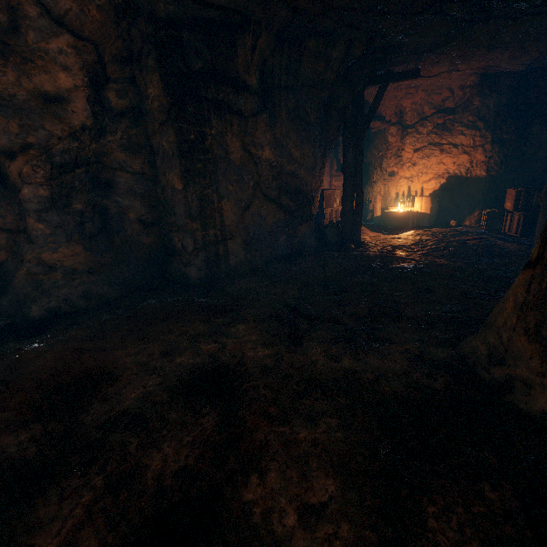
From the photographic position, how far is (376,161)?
37.1 feet

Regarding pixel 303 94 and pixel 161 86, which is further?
pixel 303 94

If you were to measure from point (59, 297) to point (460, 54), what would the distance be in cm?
967

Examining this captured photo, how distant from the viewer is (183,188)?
5.23m

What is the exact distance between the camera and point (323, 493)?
5.68 ft

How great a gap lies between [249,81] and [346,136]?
10.0ft

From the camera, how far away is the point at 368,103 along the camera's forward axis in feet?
32.9

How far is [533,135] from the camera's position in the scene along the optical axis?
27.8 feet

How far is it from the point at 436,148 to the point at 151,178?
986 cm

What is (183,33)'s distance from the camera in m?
4.61

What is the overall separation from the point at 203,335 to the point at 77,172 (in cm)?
412

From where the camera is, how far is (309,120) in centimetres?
662

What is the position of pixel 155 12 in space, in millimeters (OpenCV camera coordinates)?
(-1832, -4060, 4326)

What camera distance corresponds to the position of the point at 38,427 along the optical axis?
232 centimetres

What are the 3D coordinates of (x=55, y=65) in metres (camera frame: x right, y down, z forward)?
(-3.41, -3.24, 4.34)

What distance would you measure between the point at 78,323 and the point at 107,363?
1340 millimetres

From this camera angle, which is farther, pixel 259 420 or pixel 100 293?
pixel 100 293

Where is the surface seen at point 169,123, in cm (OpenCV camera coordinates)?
(-182, -264, 490)

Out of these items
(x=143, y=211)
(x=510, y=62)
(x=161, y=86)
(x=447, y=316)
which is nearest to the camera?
(x=447, y=316)

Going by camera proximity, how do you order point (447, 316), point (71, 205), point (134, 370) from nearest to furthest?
1. point (134, 370)
2. point (447, 316)
3. point (71, 205)

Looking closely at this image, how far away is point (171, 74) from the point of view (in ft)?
15.6

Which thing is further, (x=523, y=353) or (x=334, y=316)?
(x=334, y=316)

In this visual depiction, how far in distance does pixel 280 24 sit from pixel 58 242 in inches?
216
